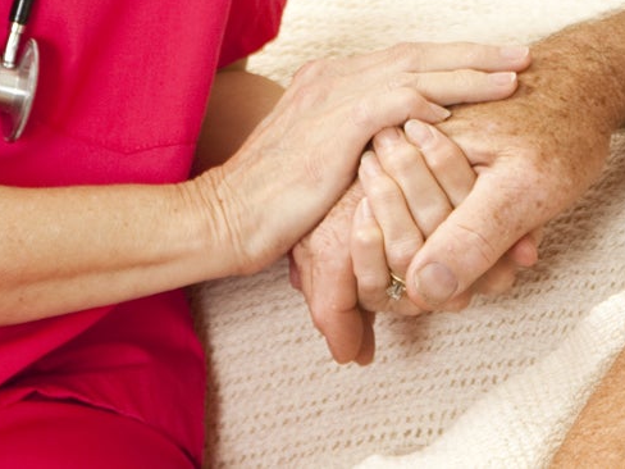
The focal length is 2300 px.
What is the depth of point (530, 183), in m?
1.20
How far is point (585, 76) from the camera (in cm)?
125.9
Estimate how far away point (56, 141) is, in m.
1.23
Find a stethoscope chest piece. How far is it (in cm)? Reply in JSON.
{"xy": [7, 87], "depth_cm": 117.0}
